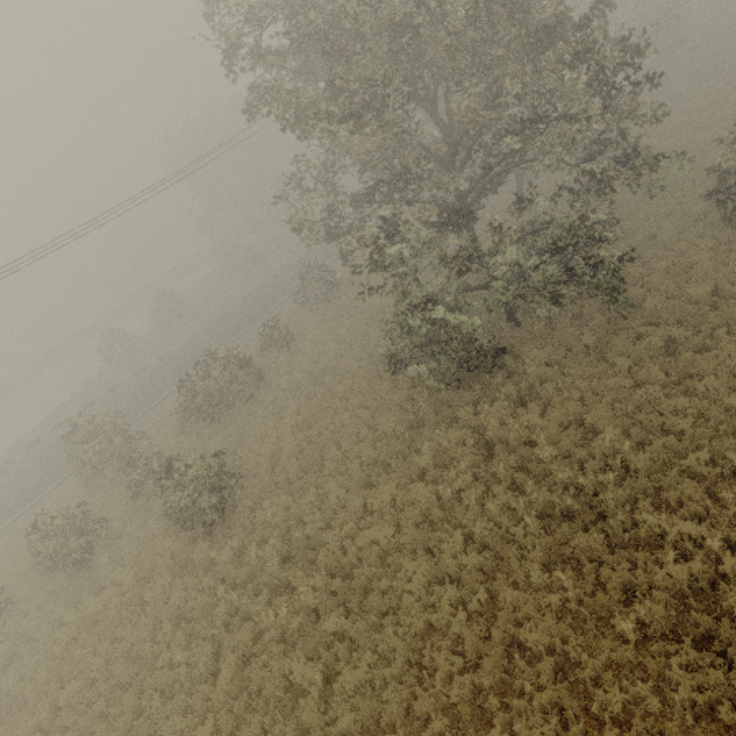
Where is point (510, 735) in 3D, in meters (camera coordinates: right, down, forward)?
(2.43, 6.34, 9.98)

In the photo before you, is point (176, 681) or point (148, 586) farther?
point (148, 586)

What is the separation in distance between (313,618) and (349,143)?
16.2 m

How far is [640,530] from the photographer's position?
1168 centimetres

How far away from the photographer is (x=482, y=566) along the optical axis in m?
13.0

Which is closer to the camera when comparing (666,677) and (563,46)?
(666,677)

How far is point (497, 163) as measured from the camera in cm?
1714

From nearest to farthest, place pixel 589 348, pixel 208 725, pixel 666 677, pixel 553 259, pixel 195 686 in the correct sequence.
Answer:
pixel 666 677 < pixel 208 725 < pixel 195 686 < pixel 553 259 < pixel 589 348

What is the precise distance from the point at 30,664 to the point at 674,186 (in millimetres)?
30729

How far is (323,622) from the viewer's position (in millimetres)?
13432

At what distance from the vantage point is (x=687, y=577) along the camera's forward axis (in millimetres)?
10750

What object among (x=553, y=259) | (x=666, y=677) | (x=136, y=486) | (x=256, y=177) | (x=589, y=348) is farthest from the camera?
(x=256, y=177)

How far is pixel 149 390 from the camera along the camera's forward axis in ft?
108

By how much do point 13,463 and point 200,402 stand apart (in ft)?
63.8

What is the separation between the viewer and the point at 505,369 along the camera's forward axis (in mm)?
17999

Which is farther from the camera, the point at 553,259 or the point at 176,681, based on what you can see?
the point at 553,259

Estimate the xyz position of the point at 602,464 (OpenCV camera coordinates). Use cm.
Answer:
(566, 228, 1355)
